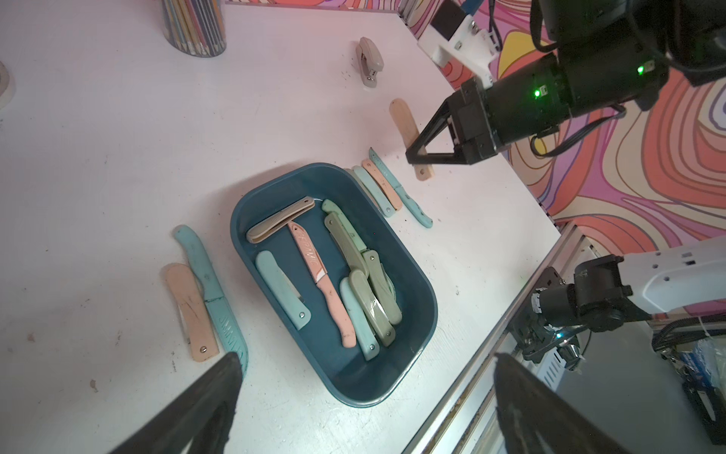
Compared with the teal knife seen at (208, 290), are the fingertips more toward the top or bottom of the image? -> Bottom.
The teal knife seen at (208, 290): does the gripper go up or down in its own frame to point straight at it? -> down
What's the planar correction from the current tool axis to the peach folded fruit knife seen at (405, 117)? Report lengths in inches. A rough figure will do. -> 2 to the right; 2 up
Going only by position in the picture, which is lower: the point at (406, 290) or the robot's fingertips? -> The robot's fingertips.
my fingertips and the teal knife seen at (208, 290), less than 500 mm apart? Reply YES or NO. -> YES.
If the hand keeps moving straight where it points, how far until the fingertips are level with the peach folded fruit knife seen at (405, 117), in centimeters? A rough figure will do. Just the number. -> 27
